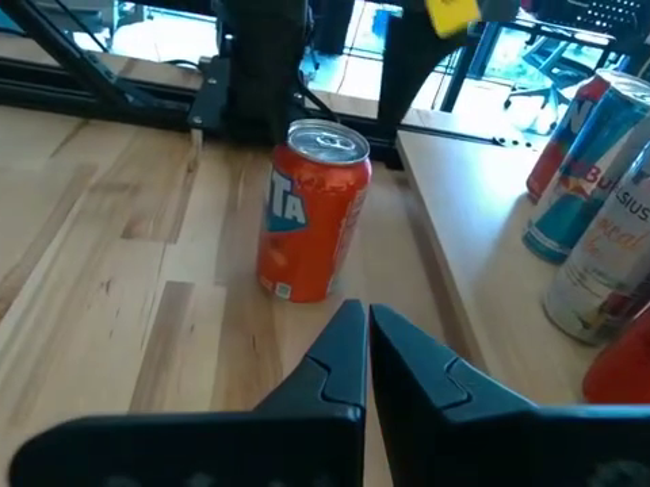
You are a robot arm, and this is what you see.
What is the distance between the camera and the can near (314, 210)?
=> 27.0 cm
Looking at this photo, what's the depth of the shelf near (475, 244)?
=> 35.6 cm
Between the can near (314, 210) and the shelf near (475, 244), how far is it?
=> 15.7 cm
Work out how far pixel (446, 383) is from pixel (373, 452).
=> 21.6 cm
